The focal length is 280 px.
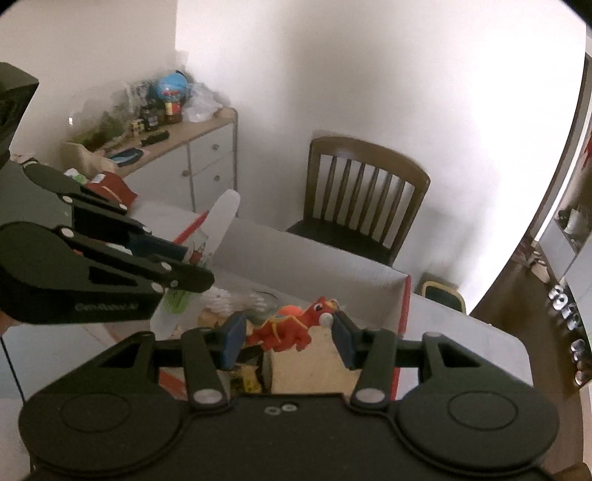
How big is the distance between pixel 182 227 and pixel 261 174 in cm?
73.7

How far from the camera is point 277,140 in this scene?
104.8cm

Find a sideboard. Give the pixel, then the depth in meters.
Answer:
(178, 148), 0.783 meters

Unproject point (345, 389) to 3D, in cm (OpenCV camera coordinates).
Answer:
(4.7, 11.8, 21.3)

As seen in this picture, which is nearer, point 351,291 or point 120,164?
point 351,291

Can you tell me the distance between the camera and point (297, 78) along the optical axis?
2.828ft

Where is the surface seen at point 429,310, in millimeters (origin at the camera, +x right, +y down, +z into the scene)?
(225, 94, 401)

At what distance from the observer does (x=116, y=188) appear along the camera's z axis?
0.487 meters

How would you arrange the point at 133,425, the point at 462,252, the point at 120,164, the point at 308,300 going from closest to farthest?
the point at 133,425
the point at 308,300
the point at 120,164
the point at 462,252

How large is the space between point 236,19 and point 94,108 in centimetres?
62.0

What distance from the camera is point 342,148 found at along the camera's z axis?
930 mm

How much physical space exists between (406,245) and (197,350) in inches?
45.63

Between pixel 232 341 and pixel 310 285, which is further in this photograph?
pixel 310 285

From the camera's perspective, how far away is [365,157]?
924 millimetres

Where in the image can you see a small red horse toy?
[287, 329]

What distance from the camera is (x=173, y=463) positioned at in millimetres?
35

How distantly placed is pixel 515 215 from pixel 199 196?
1.251 metres

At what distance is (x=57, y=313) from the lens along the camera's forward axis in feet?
0.243

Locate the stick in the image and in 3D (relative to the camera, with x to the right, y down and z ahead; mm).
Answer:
(218,222), at (-48, -20, 180)

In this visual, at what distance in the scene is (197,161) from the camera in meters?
0.906
